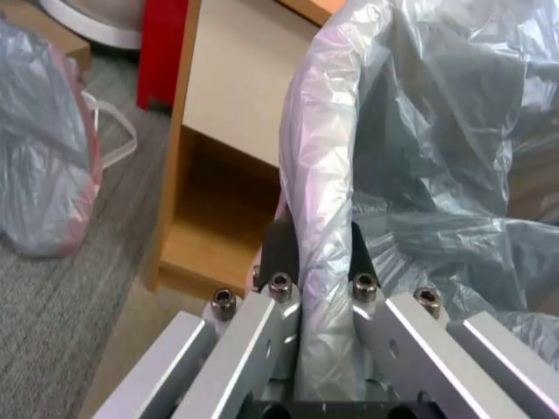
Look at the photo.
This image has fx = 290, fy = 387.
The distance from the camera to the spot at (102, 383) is 16.4 inches.
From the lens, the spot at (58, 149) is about 18.9 inches away.
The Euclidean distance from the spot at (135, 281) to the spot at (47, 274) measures 5.3 inches.
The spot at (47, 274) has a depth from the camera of 18.6 inches.
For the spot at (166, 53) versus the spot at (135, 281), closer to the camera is the spot at (135, 281).
